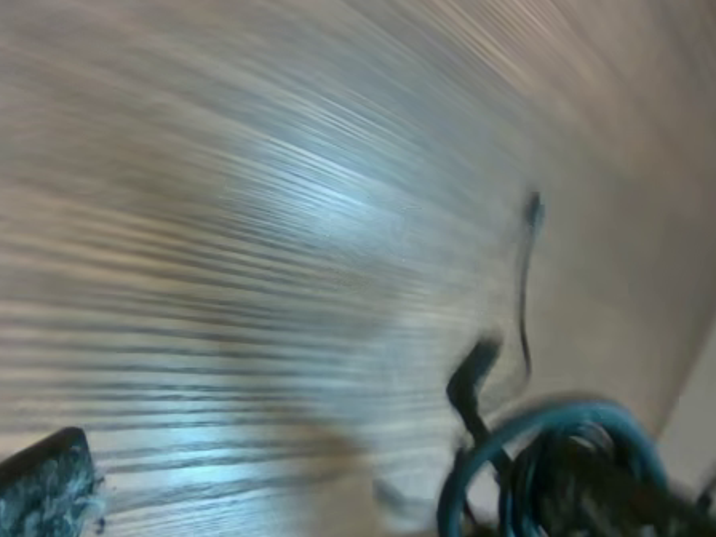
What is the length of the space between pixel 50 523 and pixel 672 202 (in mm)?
569

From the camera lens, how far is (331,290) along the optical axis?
273 mm

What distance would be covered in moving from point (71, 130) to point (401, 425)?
0.888 feet

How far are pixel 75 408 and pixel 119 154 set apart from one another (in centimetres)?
10.5

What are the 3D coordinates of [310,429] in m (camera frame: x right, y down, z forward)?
(-0.028, 0.093, 0.296)

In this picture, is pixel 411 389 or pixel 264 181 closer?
pixel 264 181

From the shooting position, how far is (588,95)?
1.205ft

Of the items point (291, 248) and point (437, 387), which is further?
point (437, 387)

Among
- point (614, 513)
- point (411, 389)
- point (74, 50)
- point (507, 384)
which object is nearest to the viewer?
point (614, 513)

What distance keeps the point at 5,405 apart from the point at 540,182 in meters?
0.333

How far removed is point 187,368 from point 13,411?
0.070 meters

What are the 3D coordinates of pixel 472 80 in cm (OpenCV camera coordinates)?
(6.2, -10.3, 29.0)

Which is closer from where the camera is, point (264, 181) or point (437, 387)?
point (264, 181)

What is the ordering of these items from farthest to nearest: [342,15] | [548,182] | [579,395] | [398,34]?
[579,395]
[548,182]
[398,34]
[342,15]

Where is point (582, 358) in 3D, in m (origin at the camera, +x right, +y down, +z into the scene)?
(0.212, 0.086, 0.505)

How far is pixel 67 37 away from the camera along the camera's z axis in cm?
16.4

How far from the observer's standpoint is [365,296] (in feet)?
0.953

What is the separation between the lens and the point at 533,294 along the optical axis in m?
0.407

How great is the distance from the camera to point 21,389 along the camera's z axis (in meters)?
0.188

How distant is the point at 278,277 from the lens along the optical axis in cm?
24.8

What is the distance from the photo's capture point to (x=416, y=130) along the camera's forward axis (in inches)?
10.81

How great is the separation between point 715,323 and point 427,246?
635mm

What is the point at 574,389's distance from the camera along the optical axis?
518 millimetres
